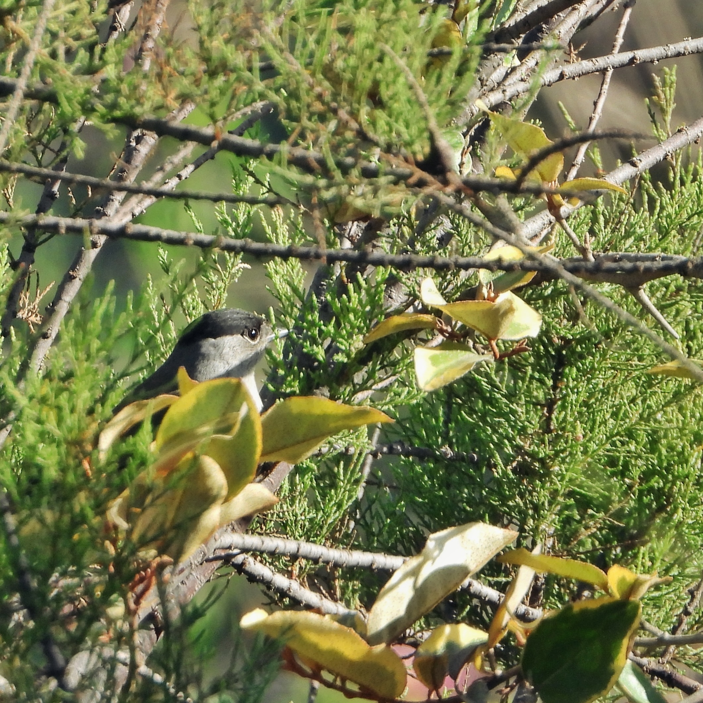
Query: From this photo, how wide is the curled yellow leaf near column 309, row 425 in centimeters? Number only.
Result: 1.6
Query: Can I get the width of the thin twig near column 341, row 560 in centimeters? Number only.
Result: 0.6
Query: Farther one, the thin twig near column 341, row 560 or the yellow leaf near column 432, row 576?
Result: thin twig
